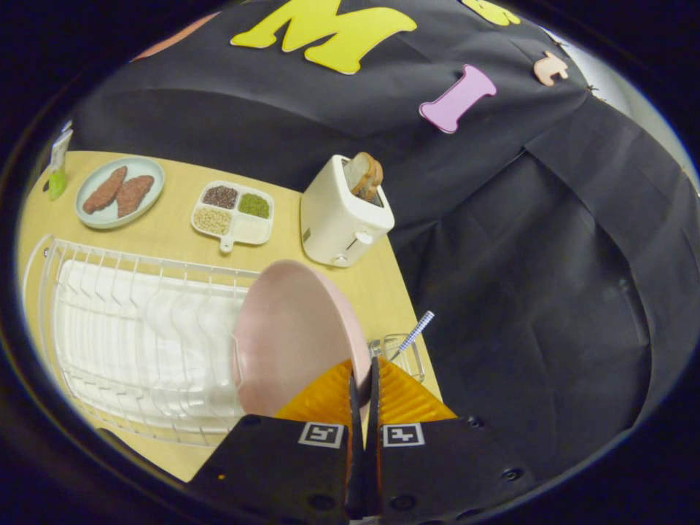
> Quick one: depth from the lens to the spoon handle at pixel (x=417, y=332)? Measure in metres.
About 0.334 metres.
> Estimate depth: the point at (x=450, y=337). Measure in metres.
I'd say 0.834 metres.
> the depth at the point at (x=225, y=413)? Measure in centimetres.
Depth: 22.1 centimetres.
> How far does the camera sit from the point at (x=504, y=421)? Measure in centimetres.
53.0 centimetres.
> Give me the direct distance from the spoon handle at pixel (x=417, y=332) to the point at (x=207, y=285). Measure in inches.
Approximately 13.6 inches.
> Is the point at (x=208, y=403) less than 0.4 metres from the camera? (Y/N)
Y
